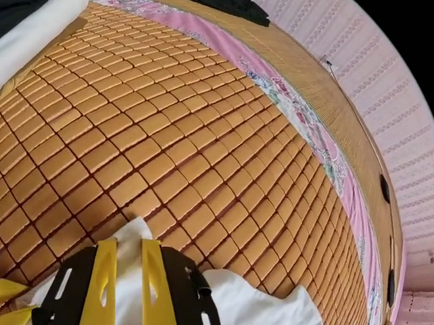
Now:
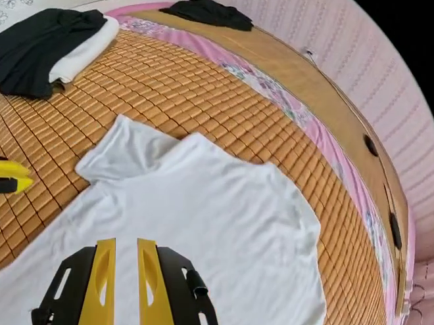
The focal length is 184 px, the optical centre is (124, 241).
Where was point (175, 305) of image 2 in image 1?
on the gripper
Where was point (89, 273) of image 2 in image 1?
on the gripper
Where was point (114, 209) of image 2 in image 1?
out of view
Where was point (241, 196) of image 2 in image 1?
out of view
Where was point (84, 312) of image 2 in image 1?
on the gripper
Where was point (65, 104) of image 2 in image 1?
out of view
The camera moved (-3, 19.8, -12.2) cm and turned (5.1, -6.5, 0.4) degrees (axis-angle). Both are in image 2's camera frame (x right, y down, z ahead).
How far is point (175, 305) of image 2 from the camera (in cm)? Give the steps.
Match in image 1: it moves with the camera, so can't triangulate
Estimated depth: about 7.3 cm
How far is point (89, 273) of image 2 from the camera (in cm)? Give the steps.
Match in image 1: it moves with the camera, so can't triangulate
Estimated depth: about 9.0 cm
